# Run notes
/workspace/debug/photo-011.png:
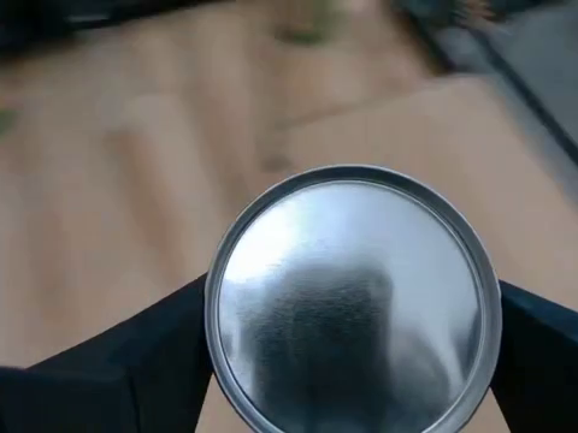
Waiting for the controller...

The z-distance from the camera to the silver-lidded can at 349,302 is 9.1 cm.
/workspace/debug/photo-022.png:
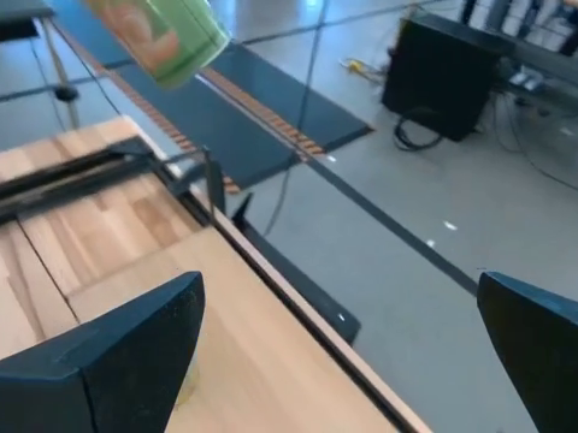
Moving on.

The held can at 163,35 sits 26.9 cm from the camera.
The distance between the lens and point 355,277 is 162.7 cm.
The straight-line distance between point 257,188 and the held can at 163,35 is 168.2 cm.
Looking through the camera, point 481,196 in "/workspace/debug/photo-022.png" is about 203.9 cm away.
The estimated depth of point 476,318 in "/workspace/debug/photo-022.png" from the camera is 152.5 cm.
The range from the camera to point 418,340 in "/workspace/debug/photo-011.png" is 8.8 cm.
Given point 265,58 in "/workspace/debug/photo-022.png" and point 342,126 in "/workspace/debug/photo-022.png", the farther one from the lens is point 265,58 in "/workspace/debug/photo-022.png".
